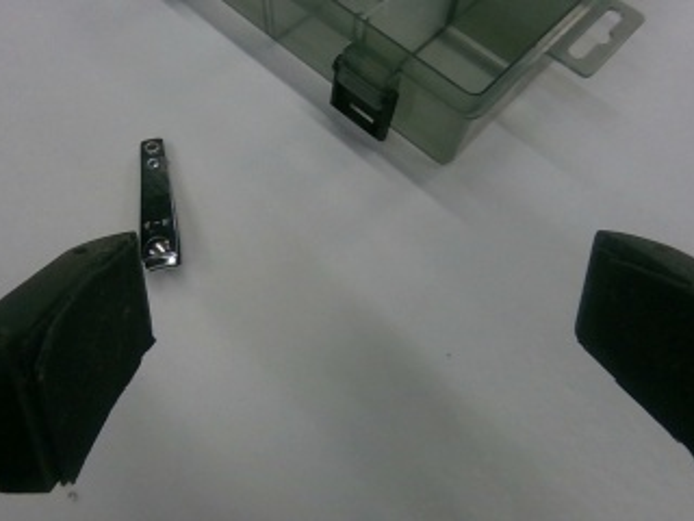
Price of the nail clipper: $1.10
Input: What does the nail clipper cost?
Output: The nail clipper costs $1.10.
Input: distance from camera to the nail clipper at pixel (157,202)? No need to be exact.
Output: around 0.16 metres
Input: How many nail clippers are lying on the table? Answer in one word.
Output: One
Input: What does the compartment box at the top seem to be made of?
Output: Translucent plastic
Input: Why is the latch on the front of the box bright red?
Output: It isn't red; the latch is black.
